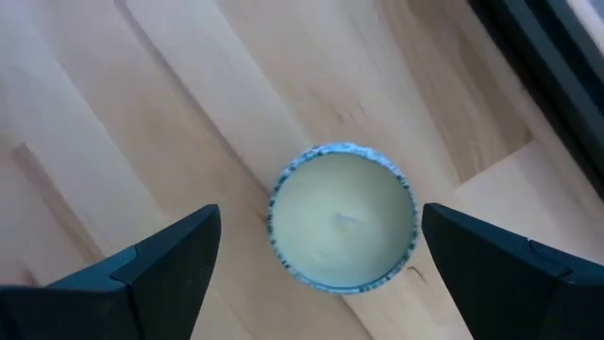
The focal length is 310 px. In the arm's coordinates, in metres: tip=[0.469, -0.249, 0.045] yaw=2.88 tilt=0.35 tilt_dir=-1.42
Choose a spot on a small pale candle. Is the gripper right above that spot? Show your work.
Small pale candle: at (342, 216)
Going straight down, the gripper lands at: (331, 213)
Offset right in the image: about 0.005 m
Offset up in the image: about -0.002 m
Image right, in the arm's axes = (cos(yaw), sin(yaw)) = (cos(2.88), sin(2.88)) = (-0.966, 0.259)
Image up, in the arm's axes = (-sin(yaw), cos(yaw)) = (-0.259, -0.966)
Move = offset right * image right + offset up * image up = 0.005 * (-0.966, 0.259) + (-0.002) * (-0.259, -0.966) = (-0.004, 0.003) m
Target = tip + move = (0.469, -0.249) + (-0.004, 0.003) = (0.465, -0.246) m
Length of the move = sqrt((-0.004)^2 + 0.003^2) = 0.005 m
Lined up (within 0.02 m)? 0.005 < 0.02, so yes
